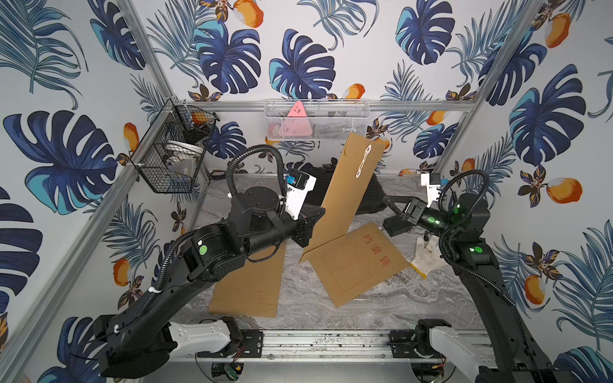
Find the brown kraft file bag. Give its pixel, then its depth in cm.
(256, 293), 86.1 cm
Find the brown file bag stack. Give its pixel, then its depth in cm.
(346, 266), 93.0 cm
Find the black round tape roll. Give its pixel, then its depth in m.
(216, 174), 1.231 m
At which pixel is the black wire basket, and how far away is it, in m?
(186, 131), 0.993 m
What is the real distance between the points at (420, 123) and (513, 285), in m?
0.695
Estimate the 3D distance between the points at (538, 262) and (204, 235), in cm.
89.3
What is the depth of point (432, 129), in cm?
106.2
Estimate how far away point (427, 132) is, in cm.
107.9
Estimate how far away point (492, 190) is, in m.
0.873
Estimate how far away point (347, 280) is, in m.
0.900
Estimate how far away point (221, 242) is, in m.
0.386
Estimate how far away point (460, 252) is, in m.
0.515
